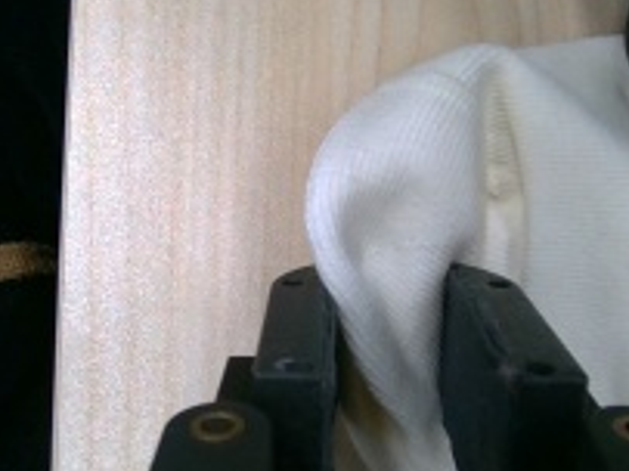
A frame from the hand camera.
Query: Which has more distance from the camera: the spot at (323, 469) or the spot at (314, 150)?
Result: The spot at (314, 150)
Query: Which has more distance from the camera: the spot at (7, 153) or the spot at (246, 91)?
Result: The spot at (7, 153)
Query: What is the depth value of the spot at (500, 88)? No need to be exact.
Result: 0.11 metres
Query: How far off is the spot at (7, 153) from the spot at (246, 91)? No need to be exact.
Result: 0.14 metres
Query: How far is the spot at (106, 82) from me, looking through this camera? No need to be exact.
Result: 0.13 metres
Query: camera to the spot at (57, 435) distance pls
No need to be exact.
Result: 0.11 metres
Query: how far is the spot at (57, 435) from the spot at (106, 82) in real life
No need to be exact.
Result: 0.06 metres
